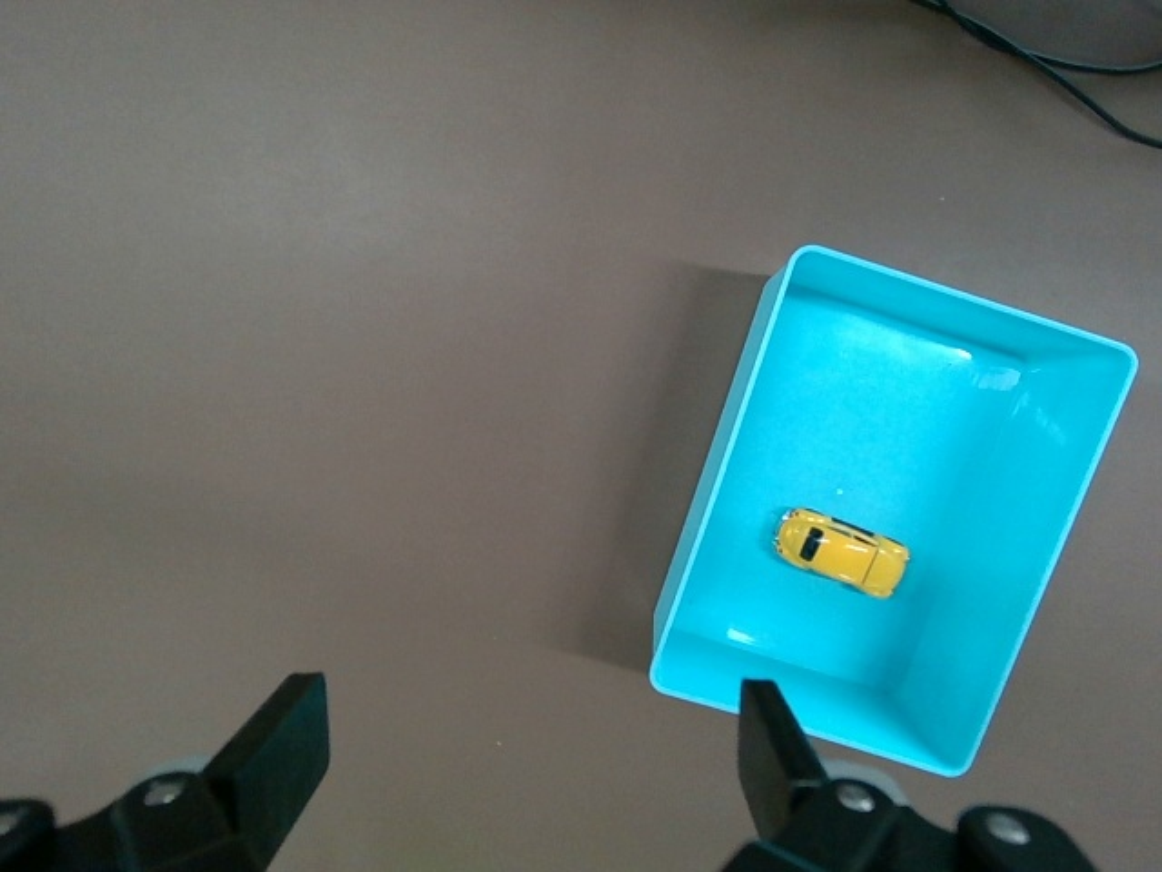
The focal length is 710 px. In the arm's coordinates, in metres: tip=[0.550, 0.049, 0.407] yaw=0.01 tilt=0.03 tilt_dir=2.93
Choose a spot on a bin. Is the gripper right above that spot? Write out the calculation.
Bin: pixel (714, 476)
Spot straight below the gripper: (581, 456)
Error right in the image: about 0.092 m
Error up in the image: about -0.002 m
Image right, in the arm's axes = (cos(yaw), sin(yaw)) = (cos(0.01), sin(0.01)) = (1.000, 0.010)
Image up, in the arm's axes = (-sin(yaw), cos(yaw)) = (-0.010, 1.000)
Move = error right * image right + error up * image up = 0.092 * (1.000, 0.010) + (-0.002) * (-0.010, 1.000) = (0.092, -0.001) m
Target = tip + move = (0.550, 0.049) + (0.092, -0.001) = (0.642, 0.048) m
Distance to move = sqrt(0.092^2 + (-0.001)^2) = 0.092 m
Lined up (within 0.02 m)? 0.092 >= 0.02, so no
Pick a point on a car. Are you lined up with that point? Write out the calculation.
Car: pixel (843, 553)
Spot straight below the gripper: (581, 456)
Error right in the image: about 0.199 m
Error up in the image: about -0.071 m
Image right, in the arm's axes = (cos(yaw), sin(yaw)) = (cos(0.01), sin(0.01)) = (1.000, 0.010)
Image up, in the arm's axes = (-sin(yaw), cos(yaw)) = (-0.010, 1.000)
Move = error right * image right + error up * image up = 0.199 * (1.000, 0.010) + (-0.071) * (-0.010, 1.000) = (0.200, -0.069) m
Target = tip + move = (0.550, 0.049) + (0.200, -0.069) = (0.750, -0.020) m
Distance to move = sqrt(0.200^2 + (-0.069)^2) = 0.212 m
Lined up (within 0.02 m)? 0.212 >= 0.02, so no
